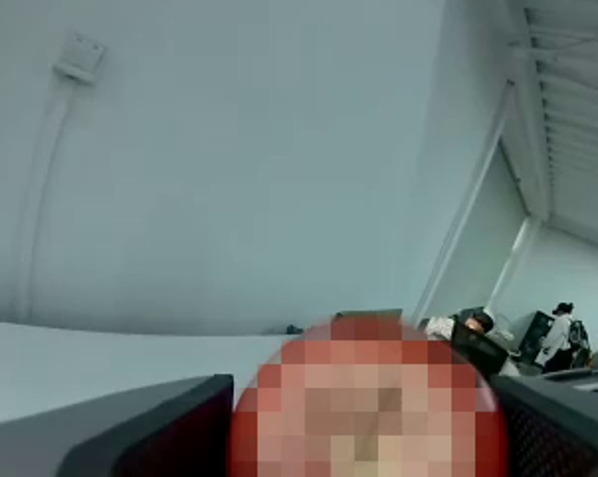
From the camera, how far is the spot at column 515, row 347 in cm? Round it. 438 centimeters
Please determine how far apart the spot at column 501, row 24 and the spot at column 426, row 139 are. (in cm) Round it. 84 centimeters
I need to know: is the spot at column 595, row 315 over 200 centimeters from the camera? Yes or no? yes
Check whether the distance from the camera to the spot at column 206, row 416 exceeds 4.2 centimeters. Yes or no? yes
